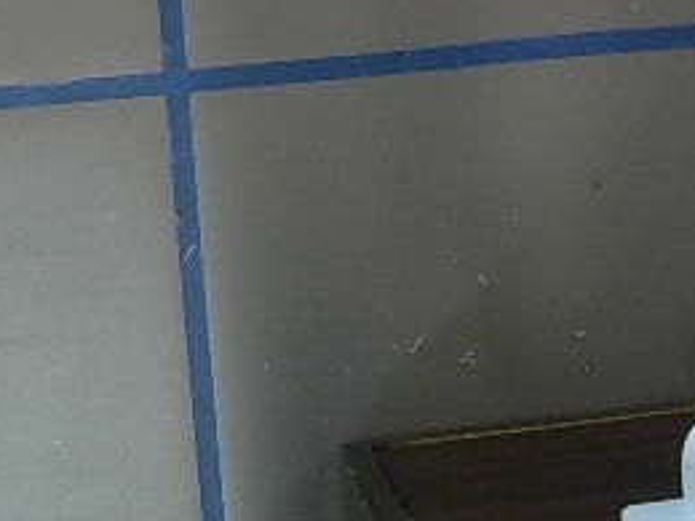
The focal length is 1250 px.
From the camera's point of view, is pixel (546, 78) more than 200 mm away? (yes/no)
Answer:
yes
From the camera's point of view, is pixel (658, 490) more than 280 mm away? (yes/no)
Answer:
yes
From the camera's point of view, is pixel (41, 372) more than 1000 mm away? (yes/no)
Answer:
no
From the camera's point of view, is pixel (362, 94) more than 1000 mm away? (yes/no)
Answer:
no
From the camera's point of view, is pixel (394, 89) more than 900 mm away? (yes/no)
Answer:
no
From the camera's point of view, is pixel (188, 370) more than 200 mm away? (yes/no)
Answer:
yes
